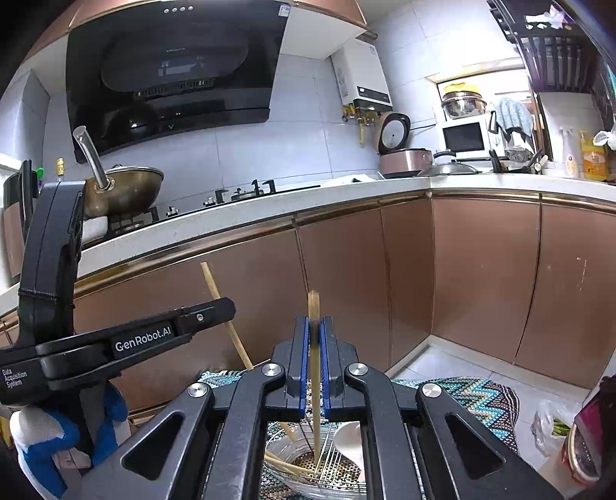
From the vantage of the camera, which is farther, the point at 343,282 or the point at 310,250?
the point at 343,282

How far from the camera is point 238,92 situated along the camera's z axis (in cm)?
76.6

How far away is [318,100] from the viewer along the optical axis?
1.12 metres

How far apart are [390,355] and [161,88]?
52.24 inches

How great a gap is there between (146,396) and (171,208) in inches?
18.29

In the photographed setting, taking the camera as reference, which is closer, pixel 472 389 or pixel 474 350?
pixel 472 389

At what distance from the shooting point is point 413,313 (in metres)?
0.88

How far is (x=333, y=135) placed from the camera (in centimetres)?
120.5

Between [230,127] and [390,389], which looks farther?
[230,127]

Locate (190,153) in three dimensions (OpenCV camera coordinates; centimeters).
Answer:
(-52.8, -46.7, 84.5)

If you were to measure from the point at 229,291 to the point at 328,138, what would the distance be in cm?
107.0

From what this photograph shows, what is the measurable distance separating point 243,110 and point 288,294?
83.4cm

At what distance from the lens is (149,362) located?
389 millimetres

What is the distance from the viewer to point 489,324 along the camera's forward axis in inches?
28.70

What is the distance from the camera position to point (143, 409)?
0.38 meters

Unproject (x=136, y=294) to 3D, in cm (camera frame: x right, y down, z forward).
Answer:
(-34.3, 6.2, 36.4)

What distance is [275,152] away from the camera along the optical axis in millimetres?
1052

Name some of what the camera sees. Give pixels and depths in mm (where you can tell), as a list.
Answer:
- white spoon (348, 441): 179 mm
- plastic bag (550, 423)
- round wire utensil holder (308, 467)
